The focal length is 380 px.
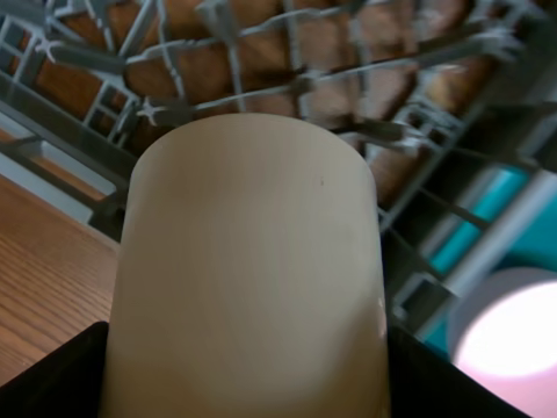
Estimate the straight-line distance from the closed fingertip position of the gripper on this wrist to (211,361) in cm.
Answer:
2.9

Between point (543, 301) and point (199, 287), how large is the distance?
0.848ft

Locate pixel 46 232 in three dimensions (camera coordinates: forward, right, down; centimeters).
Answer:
(27.7, -18.0, 1.9)

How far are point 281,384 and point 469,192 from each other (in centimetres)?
17.5

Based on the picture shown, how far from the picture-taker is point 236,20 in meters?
0.23

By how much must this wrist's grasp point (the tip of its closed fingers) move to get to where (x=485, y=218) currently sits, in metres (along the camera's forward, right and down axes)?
(0.089, 0.106, -0.029)

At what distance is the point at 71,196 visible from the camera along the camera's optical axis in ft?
0.55

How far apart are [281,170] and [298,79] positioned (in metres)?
0.17

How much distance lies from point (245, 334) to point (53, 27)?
24.6 centimetres

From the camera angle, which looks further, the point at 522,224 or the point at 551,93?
the point at 551,93

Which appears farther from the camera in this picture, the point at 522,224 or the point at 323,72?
the point at 323,72

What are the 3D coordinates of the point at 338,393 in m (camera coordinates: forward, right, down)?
(0.071, 0.011, 0.035)

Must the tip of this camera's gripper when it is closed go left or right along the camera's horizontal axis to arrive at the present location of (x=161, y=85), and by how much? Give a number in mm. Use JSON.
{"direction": "left", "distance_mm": 67}

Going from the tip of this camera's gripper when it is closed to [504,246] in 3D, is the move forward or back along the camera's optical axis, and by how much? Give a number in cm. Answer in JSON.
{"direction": "forward", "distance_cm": 8.0}

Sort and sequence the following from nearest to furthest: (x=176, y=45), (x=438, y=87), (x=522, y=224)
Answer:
(x=522, y=224) < (x=176, y=45) < (x=438, y=87)

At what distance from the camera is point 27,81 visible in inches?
9.27

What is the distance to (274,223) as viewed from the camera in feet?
0.26

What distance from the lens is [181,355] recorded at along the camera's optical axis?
6.8 centimetres

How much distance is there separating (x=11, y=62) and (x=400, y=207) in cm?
27.2

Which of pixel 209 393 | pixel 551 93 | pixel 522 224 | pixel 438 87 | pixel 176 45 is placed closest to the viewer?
pixel 209 393

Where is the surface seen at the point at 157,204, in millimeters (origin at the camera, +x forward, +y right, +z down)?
(84, -28, -1)

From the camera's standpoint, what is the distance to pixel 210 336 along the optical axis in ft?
0.23

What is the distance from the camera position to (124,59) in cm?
22.7

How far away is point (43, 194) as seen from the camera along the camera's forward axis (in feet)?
0.54

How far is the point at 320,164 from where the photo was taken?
8.9 centimetres

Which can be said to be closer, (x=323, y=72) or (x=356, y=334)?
(x=356, y=334)

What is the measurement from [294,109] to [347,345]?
0.19 meters
